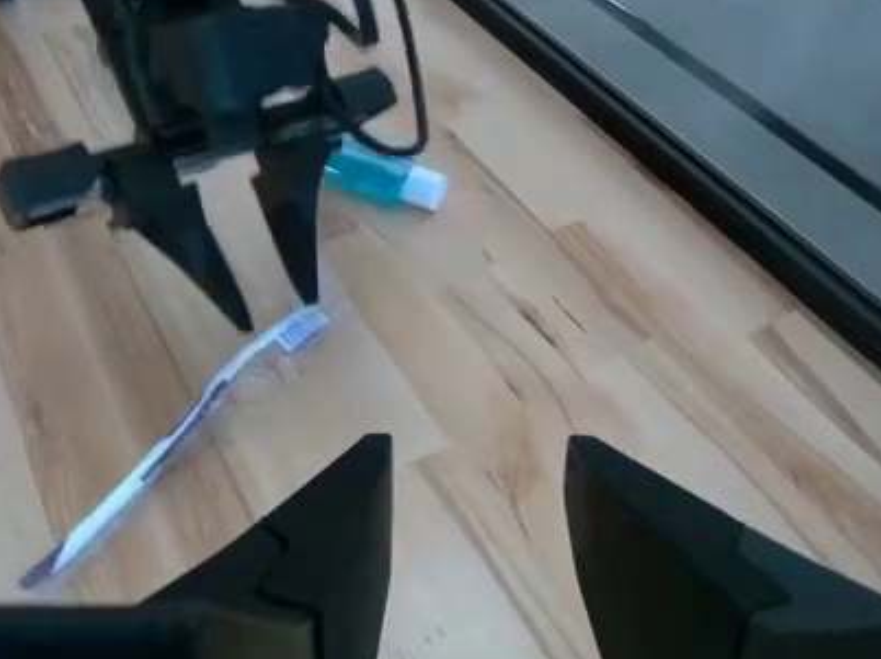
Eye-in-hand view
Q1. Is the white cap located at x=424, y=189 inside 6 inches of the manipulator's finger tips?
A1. No

